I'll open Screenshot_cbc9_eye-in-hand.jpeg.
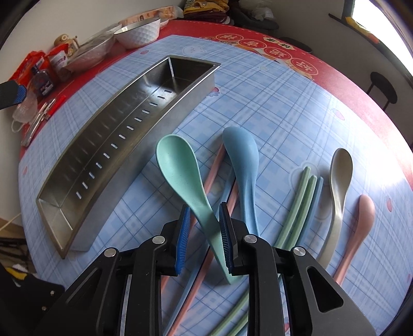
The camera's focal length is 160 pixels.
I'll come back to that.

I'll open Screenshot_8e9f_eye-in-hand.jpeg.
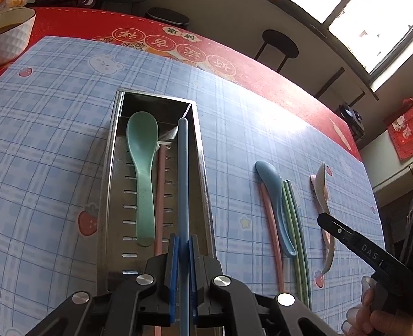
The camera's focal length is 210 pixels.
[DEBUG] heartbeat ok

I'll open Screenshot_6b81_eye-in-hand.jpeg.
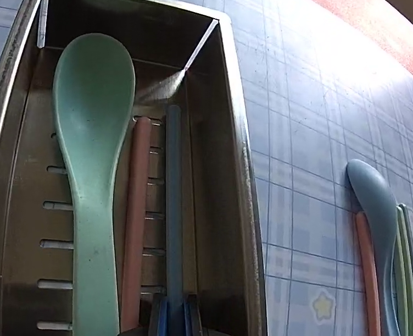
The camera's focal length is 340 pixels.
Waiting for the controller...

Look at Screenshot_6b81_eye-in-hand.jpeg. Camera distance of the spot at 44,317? 10.6 cm.
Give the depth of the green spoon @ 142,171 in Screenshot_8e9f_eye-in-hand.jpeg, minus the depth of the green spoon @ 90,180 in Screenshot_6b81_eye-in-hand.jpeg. 7.4 cm.
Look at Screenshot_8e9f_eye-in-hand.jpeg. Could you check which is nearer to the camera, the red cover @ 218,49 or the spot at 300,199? The spot at 300,199.
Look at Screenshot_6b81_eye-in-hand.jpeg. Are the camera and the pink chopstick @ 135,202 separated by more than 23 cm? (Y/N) N.
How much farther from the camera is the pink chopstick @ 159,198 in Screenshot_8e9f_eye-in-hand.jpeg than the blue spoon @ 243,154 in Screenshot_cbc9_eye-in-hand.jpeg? 6.3 cm.
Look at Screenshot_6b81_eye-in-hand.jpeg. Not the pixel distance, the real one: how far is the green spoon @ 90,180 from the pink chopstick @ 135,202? 2.4 cm.
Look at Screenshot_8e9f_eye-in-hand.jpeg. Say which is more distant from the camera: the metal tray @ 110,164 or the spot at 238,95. The spot at 238,95.
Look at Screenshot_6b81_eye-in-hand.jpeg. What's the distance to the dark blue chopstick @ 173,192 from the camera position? 14.8 cm.
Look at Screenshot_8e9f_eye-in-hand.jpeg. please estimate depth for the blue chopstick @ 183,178 14.1 cm.
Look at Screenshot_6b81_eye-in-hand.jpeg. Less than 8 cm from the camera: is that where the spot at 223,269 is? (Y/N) N.
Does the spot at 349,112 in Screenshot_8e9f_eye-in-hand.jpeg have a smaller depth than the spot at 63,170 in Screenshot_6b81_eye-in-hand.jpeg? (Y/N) N.
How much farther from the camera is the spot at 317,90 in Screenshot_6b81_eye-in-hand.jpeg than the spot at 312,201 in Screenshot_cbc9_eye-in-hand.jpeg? 10.7 cm.
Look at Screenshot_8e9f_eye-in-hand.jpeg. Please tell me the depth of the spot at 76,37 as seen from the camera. 29.5 cm.
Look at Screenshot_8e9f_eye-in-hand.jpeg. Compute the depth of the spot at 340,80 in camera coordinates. 125.2 cm.
